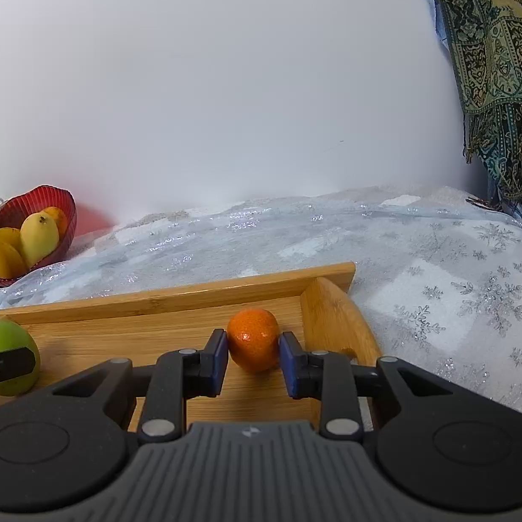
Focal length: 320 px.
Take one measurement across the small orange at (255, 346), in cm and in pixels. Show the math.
True size ≈ 3.4 cm
Edge pixels: (249, 308), (260, 373)
Apparent size = √((260 − 249)² + (373 − 308)²) = 66 px
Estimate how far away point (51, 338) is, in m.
0.249
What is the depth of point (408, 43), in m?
0.390
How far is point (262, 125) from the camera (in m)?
0.493
